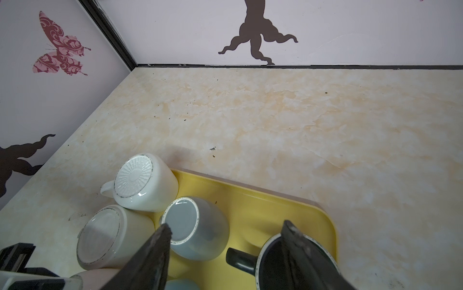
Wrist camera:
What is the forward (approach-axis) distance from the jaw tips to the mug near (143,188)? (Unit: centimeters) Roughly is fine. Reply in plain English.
The approach-axis offset between the TCP and the mug near (143,188) is 14 cm.

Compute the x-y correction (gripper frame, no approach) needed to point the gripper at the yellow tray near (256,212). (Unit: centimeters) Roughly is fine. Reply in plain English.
In the tool frame, pointing the fingers straight at the yellow tray near (256,212) calls for a shift of 5 cm to the right and 14 cm down.

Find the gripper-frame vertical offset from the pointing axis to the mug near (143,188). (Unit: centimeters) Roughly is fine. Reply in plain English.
The up/down move of the end effector in its own frame that lines it up with the mug near (143,188) is 9 cm down.

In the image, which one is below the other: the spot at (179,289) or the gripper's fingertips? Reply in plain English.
The spot at (179,289) appears below the gripper's fingertips in the image.

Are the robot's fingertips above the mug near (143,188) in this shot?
No.

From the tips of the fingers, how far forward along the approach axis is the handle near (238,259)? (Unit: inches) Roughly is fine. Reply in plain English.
Along the tool axis, the handle near (238,259) sits beyond the tool tip by 2 in.

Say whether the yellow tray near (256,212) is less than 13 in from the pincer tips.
yes

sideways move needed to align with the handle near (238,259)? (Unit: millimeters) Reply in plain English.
The lateral move that lines the hand up with the handle near (238,259) is 14 mm to the right.

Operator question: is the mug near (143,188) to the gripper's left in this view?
yes

